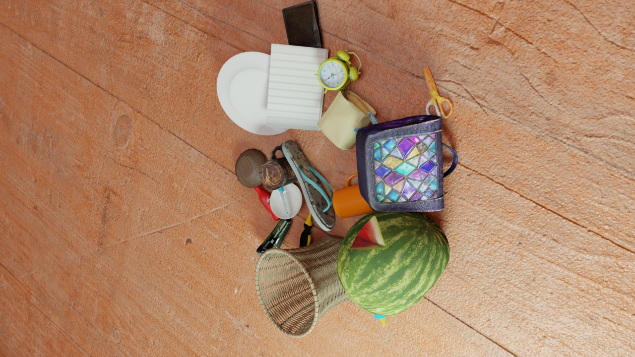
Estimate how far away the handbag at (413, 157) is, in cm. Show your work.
Edges: (356, 160), (457, 160)
Real size across the line of sight ≈ 22.9 cm
Apparent size = 457 − 356 = 101 px
Focal length ≈ 460 px
Depth = focal length × real size ÷ apparent size = 460 × 22.9 ÷ 101 = 104.3 cm
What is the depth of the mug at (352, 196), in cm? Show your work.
Edges: (350, 175), (367, 213)
Real size across the line of sight ≈ 10.7 cm
Apparent size = √((367 − 350)² + (213 − 175)²) = 42 px
Depth = focal length × real size ÷ apparent size = 460 × 10.7 ÷ 42 = 117.2 cm
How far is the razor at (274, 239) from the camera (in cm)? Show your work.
Edges: (289, 218), (261, 255)
Real size across the line of sight ≈ 13.4 cm
Apparent size = √((289 − 261)² + (255 − 218)²) = 46 px
Depth = focal length × real size ÷ apparent size = 460 × 13.4 ÷ 46 = 134.0 cm
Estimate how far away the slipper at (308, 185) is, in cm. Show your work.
Edges: (289, 140), (331, 229)
Real size across the line of sight ≈ 26.1 cm
Apparent size = √((331 − 289)² + (229 − 140)²) = 98 px
Depth = focal length × real size ÷ apparent size = 460 × 26.1 ÷ 98 = 122.5 cm
